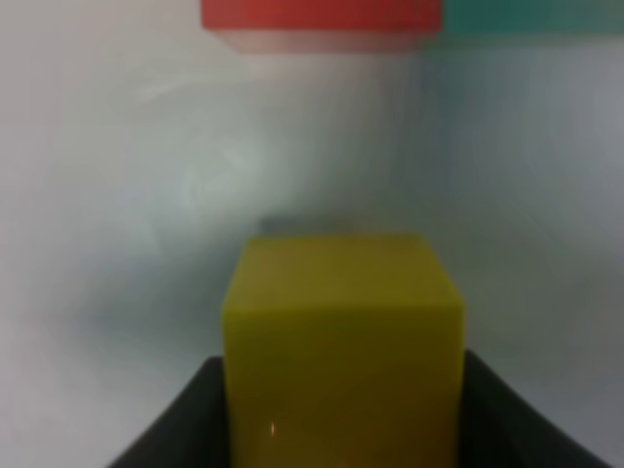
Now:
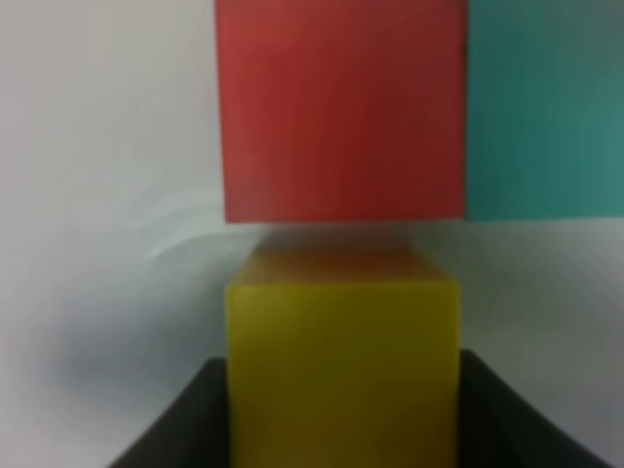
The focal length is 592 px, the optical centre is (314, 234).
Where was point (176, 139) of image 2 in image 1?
out of view
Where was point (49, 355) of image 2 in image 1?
[45, 201]
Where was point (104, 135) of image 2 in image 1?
out of view
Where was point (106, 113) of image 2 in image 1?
out of view
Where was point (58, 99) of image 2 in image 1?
out of view
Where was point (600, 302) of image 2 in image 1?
[576, 163]
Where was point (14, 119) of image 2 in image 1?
out of view
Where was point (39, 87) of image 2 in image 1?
out of view
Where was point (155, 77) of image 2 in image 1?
out of view
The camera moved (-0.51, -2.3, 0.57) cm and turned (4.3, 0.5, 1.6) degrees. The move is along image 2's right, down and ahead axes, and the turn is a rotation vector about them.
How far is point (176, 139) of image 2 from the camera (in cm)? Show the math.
Match in image 1: out of view, so can't triangulate
Estimated depth ≈ 13.2 cm
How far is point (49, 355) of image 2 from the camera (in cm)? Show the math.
Match in image 1: (45, 201)
Lens distortion: small
With the camera's turn undone = (45, 201) rotated by (-4.3, -0.5, -1.6) degrees = (39, 253)
Parallax in y = 253 - 355 = -102 px
Pixels from centre = 253 - 234 = 19 px
Depth = (focal length × move down - pixels from centre × move ahead) / parallax = (592 × (-2.3) - 19 × 0.57) / (-102) = (-1361.6 - 10.83) / (-102) = -1372.43 / (-102) = 13.5 cm
